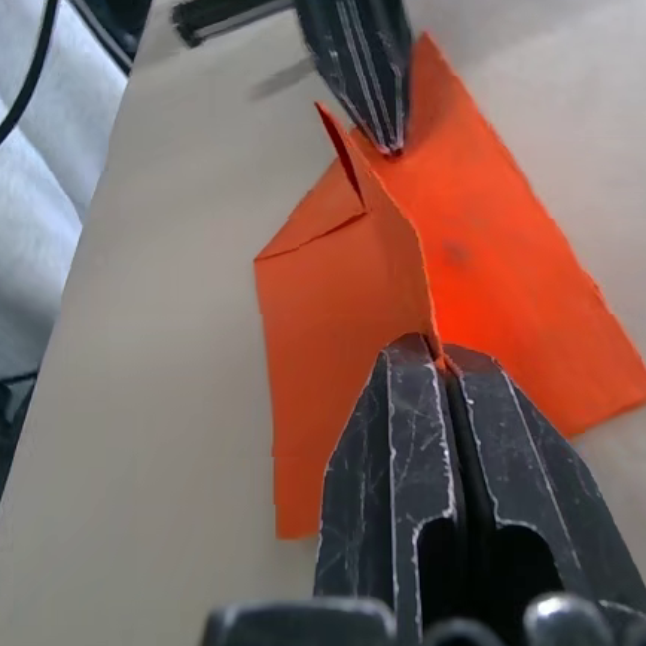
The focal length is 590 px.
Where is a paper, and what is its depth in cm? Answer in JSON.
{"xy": [435, 215], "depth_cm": 13.9}
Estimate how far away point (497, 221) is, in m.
0.130
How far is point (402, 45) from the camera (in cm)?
15.9
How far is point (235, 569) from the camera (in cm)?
10.5
